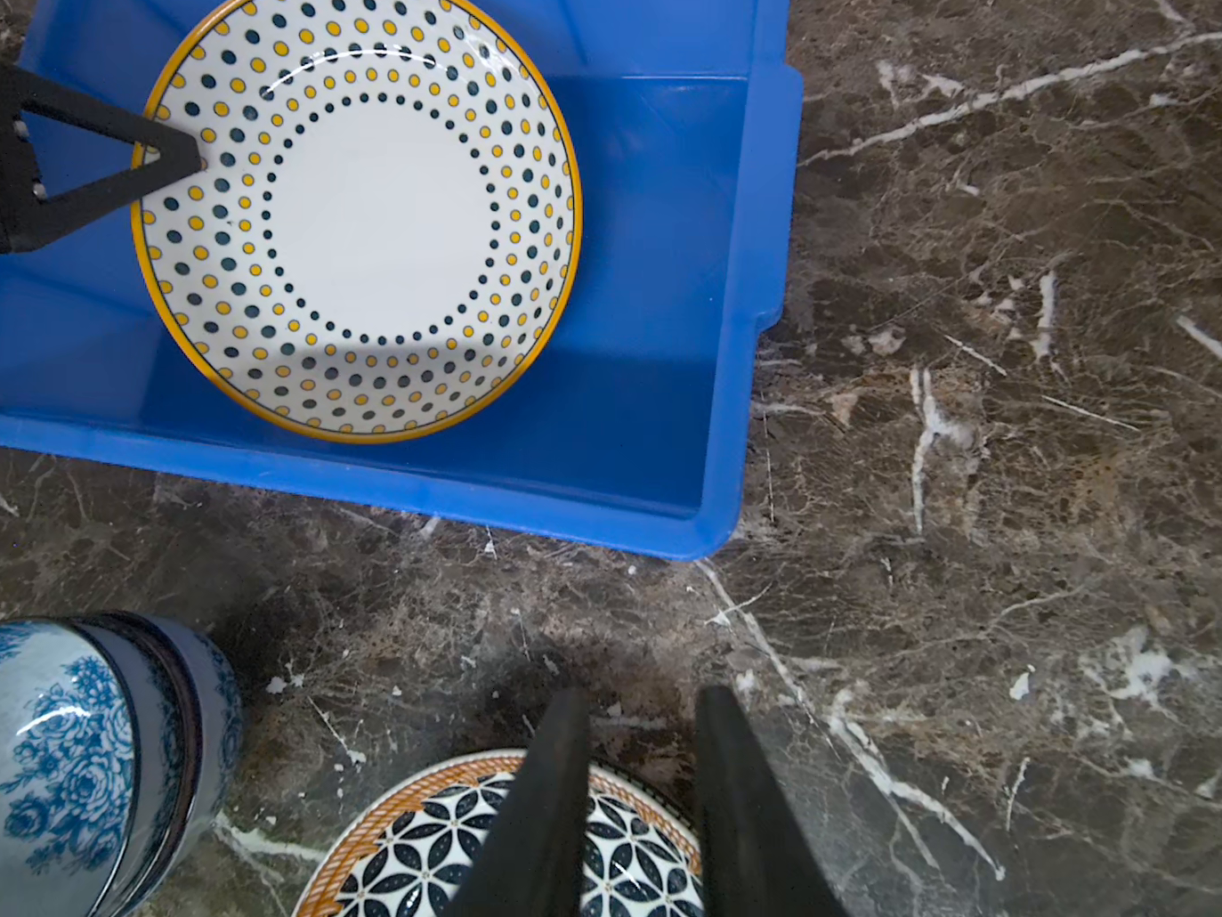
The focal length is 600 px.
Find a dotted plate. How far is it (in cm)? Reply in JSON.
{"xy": [361, 257], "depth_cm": 31.1}
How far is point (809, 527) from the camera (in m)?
0.277
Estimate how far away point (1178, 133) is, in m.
0.281
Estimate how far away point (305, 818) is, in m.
0.292
